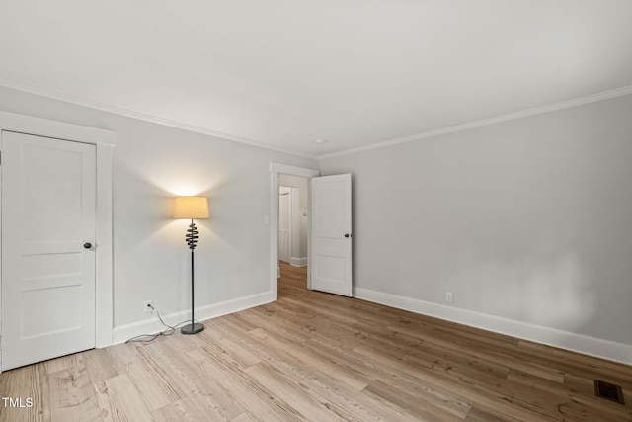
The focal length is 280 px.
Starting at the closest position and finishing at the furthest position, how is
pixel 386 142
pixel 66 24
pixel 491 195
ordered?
pixel 66 24 → pixel 491 195 → pixel 386 142

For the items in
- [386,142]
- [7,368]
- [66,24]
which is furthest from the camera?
[386,142]

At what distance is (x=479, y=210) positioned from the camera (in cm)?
338

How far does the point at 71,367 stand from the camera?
2.46m

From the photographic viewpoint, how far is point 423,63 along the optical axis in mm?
2088

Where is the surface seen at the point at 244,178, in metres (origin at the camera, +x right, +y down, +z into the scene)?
(-1.03, -0.47, 4.04)

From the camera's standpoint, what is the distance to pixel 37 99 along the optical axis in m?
2.53

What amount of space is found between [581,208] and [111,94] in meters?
4.62

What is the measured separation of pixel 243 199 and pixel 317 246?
1.64 m

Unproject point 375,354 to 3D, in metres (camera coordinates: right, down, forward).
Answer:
(0.57, 1.37, 2.70)

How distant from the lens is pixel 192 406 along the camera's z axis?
1957 millimetres

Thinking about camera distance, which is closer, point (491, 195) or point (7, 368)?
point (7, 368)

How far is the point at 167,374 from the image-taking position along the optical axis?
235cm

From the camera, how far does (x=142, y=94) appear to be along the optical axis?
2.58 meters

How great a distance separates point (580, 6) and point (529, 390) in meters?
2.56

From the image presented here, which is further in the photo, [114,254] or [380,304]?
[380,304]

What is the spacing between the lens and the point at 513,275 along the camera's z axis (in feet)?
10.2

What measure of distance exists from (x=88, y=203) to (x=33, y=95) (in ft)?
3.37

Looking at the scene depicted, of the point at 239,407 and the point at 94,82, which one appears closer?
the point at 239,407

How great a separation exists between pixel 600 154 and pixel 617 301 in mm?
1371

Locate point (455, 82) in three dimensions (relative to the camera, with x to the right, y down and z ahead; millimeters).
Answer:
(1181, -1085, 2377)

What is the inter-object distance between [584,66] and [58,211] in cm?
460

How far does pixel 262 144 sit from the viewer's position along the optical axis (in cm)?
423
